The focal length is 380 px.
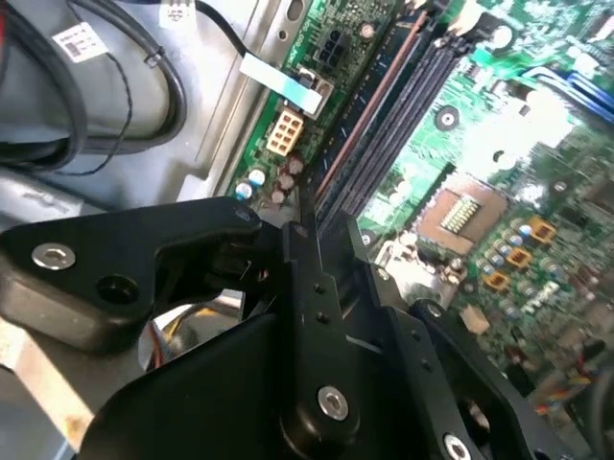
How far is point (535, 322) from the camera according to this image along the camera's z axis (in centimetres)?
24.4

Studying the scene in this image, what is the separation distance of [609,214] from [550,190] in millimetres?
41

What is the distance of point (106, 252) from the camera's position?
0.07m

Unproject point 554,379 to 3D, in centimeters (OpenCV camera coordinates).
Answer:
(15.2, 9.2, 23.0)

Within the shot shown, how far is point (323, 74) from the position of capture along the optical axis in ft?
0.55

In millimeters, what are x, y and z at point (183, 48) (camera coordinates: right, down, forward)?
(-57, -85, 176)

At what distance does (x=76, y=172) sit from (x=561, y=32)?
242mm

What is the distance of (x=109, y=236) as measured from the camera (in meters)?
0.08

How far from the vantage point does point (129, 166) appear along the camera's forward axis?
20.1cm

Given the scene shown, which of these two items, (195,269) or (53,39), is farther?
(53,39)

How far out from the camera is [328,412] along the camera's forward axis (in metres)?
0.06

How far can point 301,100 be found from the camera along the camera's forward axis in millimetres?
155

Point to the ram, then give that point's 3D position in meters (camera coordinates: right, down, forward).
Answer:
(369, 101), at (0.025, -0.051, 0.150)

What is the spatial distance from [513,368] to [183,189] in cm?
24.2

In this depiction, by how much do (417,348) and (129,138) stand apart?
16.9 centimetres

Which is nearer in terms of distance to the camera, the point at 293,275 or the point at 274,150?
the point at 293,275

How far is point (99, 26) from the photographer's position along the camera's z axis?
16.7 centimetres

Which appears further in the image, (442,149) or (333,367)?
(442,149)
